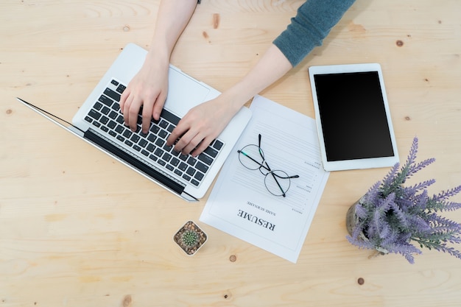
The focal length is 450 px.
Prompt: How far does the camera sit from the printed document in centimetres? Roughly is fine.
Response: 95

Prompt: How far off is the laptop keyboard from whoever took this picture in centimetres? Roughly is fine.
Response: 94

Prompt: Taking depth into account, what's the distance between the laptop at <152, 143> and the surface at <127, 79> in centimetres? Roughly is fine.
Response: 16

